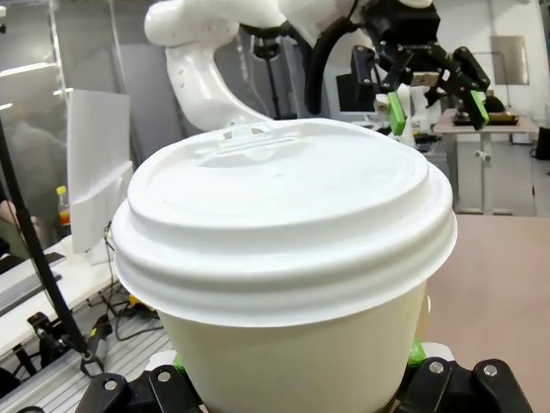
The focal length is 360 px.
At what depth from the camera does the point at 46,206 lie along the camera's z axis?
2.534 m

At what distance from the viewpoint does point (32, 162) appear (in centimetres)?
241.6

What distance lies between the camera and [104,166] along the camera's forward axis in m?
0.925

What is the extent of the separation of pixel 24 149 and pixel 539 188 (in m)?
4.755

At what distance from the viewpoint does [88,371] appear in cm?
61.9

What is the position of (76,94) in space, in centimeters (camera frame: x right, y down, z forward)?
(-42.0, -24.3, 66.0)

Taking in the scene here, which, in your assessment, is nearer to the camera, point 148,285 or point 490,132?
point 148,285

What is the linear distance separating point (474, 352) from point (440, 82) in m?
0.309

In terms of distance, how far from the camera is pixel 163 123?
141.06 inches

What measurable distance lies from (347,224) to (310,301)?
1.4cm

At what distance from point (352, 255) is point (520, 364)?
0.401m

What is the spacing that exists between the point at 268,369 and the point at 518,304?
48.4cm

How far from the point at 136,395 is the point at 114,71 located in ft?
11.732

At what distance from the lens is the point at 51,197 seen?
2.571 m

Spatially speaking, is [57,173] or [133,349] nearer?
[133,349]

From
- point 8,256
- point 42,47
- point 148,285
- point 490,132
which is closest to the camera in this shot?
point 148,285

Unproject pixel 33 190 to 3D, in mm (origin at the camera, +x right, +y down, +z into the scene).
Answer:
(-1940, -155, 2434)

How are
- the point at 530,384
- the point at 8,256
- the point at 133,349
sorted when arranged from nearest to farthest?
the point at 530,384
the point at 133,349
the point at 8,256

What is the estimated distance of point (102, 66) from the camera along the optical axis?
292.0cm

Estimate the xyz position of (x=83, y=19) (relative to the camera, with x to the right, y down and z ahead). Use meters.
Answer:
(-1.749, -1.738, 2.660)

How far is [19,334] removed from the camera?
629 millimetres

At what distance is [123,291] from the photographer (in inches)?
35.72

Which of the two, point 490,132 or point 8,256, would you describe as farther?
point 490,132
